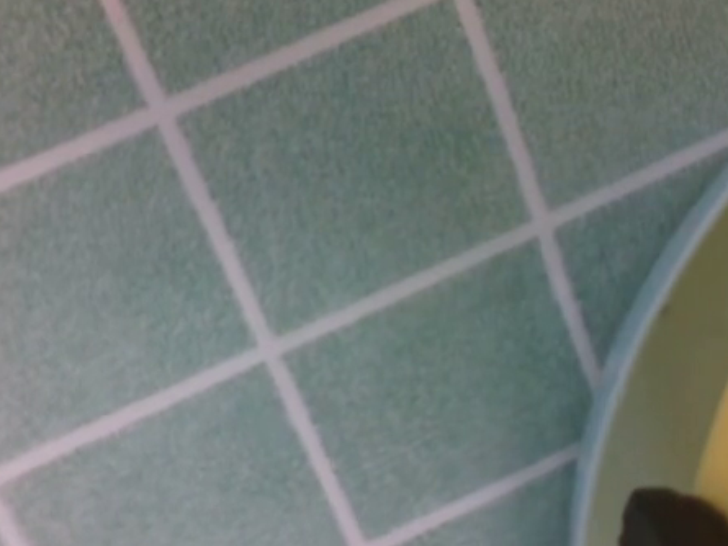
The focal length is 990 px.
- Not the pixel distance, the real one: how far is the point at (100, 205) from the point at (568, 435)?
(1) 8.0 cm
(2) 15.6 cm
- (1) 8.0 cm
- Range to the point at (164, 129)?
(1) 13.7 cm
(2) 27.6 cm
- (1) 13.7 cm
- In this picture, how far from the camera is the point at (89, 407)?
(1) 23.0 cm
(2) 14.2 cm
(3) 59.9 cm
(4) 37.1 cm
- (2) 14.2 cm
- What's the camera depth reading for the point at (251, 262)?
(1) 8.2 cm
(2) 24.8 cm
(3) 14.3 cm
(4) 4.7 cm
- (3) 14.3 cm
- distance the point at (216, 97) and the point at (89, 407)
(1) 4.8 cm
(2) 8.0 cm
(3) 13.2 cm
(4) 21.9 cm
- (1) 4.8 cm
